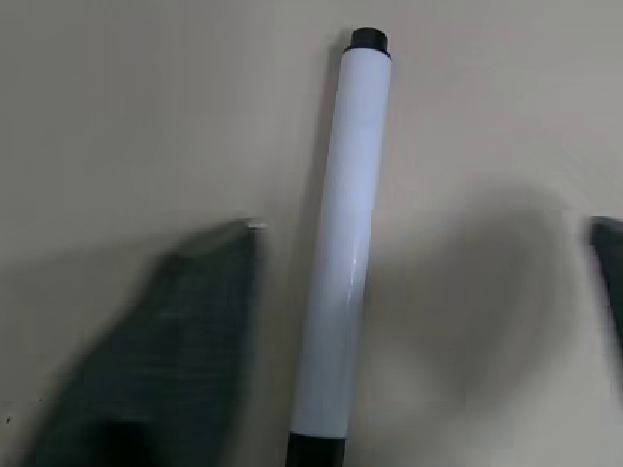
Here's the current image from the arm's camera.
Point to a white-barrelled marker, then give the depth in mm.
[348, 232], 104 millimetres

